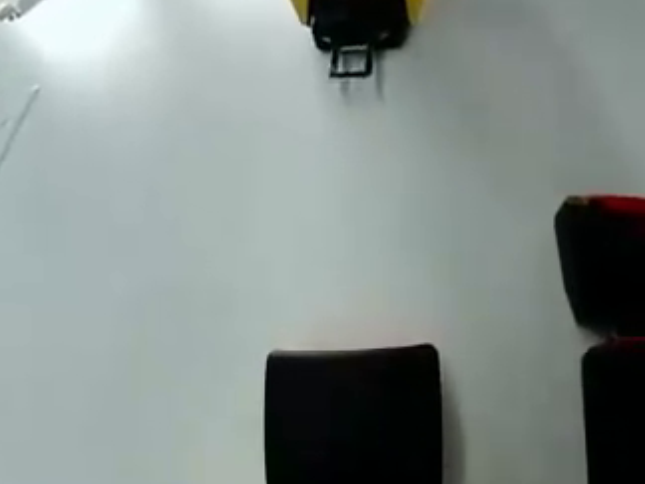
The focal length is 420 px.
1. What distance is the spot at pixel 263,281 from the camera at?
It's 15.9cm away.
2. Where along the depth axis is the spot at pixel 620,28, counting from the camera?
Estimated at 20.5cm.
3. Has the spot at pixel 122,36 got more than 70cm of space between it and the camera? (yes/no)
no
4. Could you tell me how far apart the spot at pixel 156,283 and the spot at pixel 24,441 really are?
About 10.4cm, straight-line.
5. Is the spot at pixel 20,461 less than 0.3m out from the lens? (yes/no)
yes
